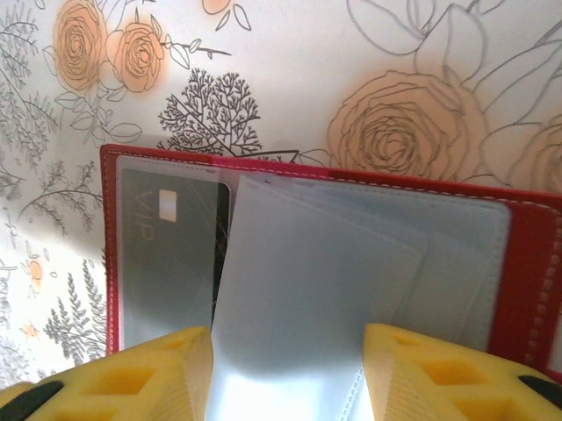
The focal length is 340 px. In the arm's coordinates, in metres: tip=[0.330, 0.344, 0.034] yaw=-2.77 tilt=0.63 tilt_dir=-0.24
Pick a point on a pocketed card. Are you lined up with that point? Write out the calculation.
Pocketed card: pixel (174, 217)
Going straight down, the gripper lands at: (301, 329)
Offset right in the image ≈ -0.051 m
Offset up in the image ≈ 0.032 m
Image right, in the arm's axes = (cos(yaw), sin(yaw)) = (cos(-2.77), sin(-2.77)) = (-0.932, -0.363)
Image up, in the arm's axes = (-sin(yaw), cos(yaw)) = (0.363, -0.932)
Move = offset right × image right + offset up × image up = -0.051 × (-0.932, -0.363) + 0.032 × (0.363, -0.932) = (0.059, -0.011) m
Target = tip + move = (0.330, 0.344) + (0.059, -0.011) = (0.389, 0.333) m
Distance to move = √(0.059² + (-0.011)²) = 0.060 m
Lined up (within 0.02 m)? 0.060 ≥ 0.02, so no
